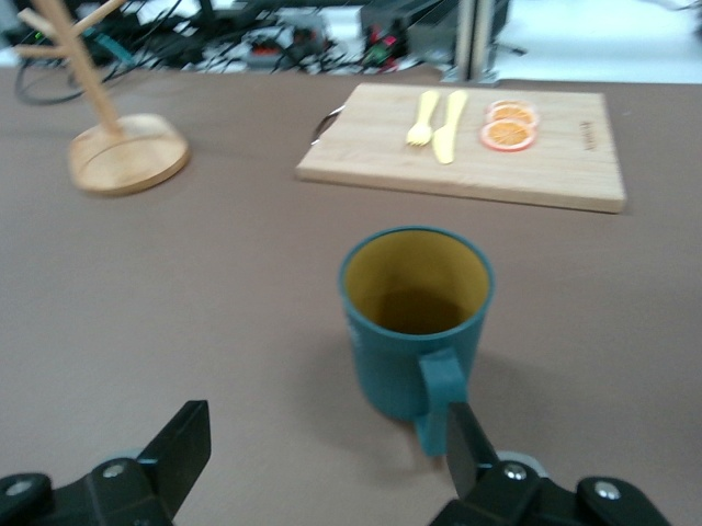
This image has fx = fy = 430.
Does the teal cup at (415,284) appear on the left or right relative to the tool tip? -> right
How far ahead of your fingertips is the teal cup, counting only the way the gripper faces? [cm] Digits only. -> 11.6
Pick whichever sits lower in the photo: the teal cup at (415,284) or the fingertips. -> the fingertips
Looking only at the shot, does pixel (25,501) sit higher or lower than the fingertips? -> lower
